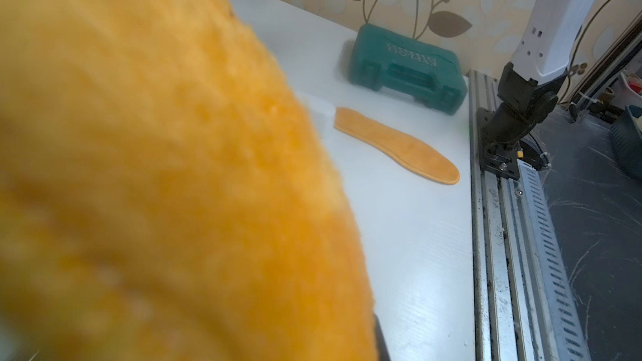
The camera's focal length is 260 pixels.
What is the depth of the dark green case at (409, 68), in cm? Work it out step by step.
Actual size ≈ 23.6 cm
Endpoints: (353, 51), (466, 87)
Size in pixels = √((466 − 353)² + (87 − 51)²) = 119 px
Depth = focal length × actual size / size in pixels = 260 × 23.6 / 119 = 51.6 cm
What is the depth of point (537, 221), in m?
0.408
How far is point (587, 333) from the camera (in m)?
0.306
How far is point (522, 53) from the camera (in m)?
0.401
